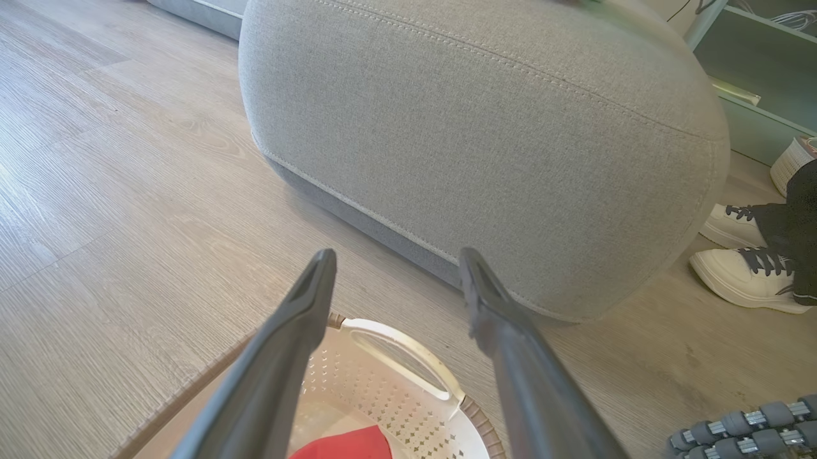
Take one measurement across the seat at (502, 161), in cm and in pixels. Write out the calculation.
Real span ~ 53.2 cm
Endpoints: (268, 161), (729, 161)
Span in pixels = 729 - 268 = 461 px
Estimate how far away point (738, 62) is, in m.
1.113
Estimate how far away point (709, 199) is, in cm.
24.7
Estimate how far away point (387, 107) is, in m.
0.317
